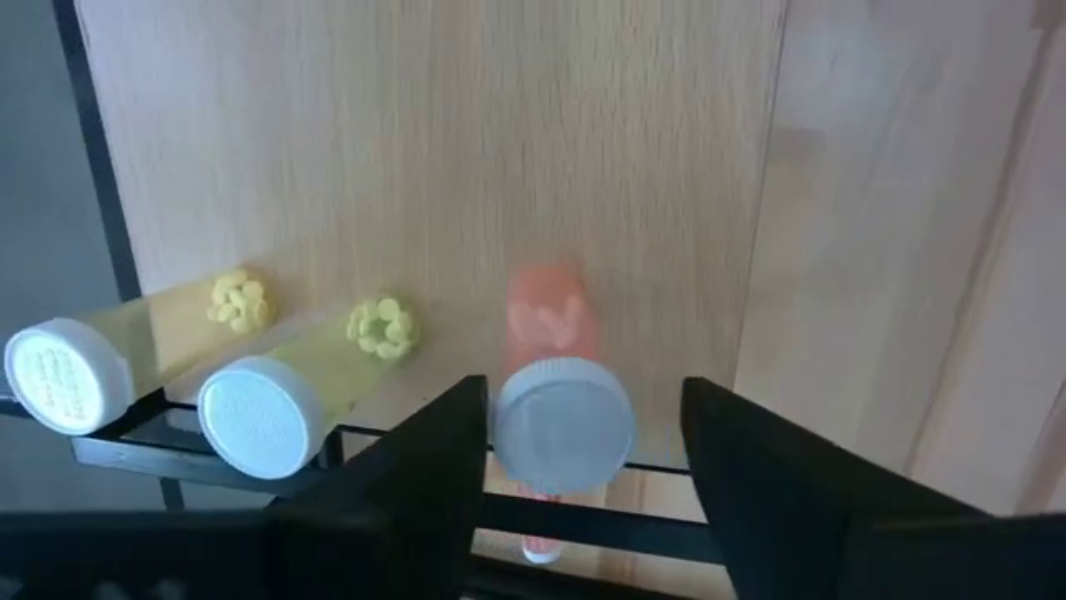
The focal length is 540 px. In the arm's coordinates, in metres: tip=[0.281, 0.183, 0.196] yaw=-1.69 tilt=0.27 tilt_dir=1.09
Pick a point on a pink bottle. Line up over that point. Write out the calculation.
Pink bottle: at (563, 424)
Going straight down, the gripper lands at: (587, 397)
Gap right in the picture ~ -0.003 m
Gap up in the picture ~ -0.001 m
Picture right, in the arm's axes = (cos(yaw), sin(yaw)) = (cos(-1.69), sin(-1.69)) = (-0.119, -0.993)
Picture up, in the arm's axes = (-sin(yaw), cos(yaw)) = (0.993, -0.119)
Move = gap right * picture right + gap up * picture up = -0.003 * (-0.119, -0.993) + (-0.001) * (0.993, -0.119) = (-0.001, 0.003) m
Target = tip + move = (0.281, 0.183) + (-0.001, 0.003) = (0.280, 0.186) m
Distance to move = sqrt((-0.001)**2 + 0.003**2) = 0.003 m
Already lined up (within 0.02 m)? 0.003 < 0.02, so yes
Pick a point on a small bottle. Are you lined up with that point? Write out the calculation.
Small bottle: at (283, 394)
Going straight down, the gripper lands at: (587, 397)
Gap right in the picture ~ -0.059 m
Gap up in the picture ~ 0.001 m
Picture right, in the arm's axes = (cos(yaw), sin(yaw)) = (cos(-1.69), sin(-1.69)) = (-0.119, -0.993)
Picture up, in the arm's axes = (-sin(yaw), cos(yaw)) = (0.993, -0.119)
Move = gap right * picture right + gap up * picture up = -0.059 * (-0.119, -0.993) + 0.001 * (0.993, -0.119) = (0.008, 0.058) m
Target = tip + move = (0.281, 0.183) + (0.008, 0.058) = (0.289, 0.241) m
Distance to move = sqrt(0.008**2 + 0.058**2) = 0.059 m
Lined up (within 0.02 m)? 0.059 >= 0.02, so no
